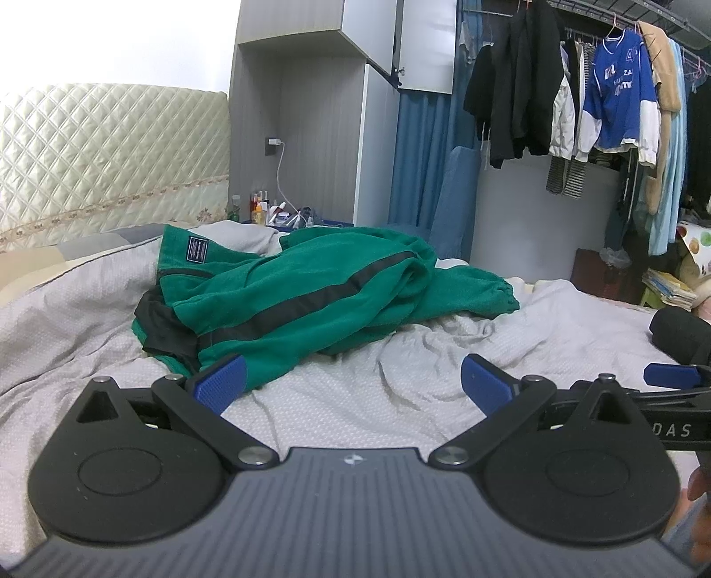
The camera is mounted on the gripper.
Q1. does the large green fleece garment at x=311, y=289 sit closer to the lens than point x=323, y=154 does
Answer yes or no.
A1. yes

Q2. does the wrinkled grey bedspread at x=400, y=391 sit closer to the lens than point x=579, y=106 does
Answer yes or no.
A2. yes

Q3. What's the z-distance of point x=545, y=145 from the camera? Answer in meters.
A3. roughly 1.286 meters

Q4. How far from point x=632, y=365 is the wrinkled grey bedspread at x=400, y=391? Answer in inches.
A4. roughly 17.7 inches

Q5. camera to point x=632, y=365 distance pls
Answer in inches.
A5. roughly 17.3 inches

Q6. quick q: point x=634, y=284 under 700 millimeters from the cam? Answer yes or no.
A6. no

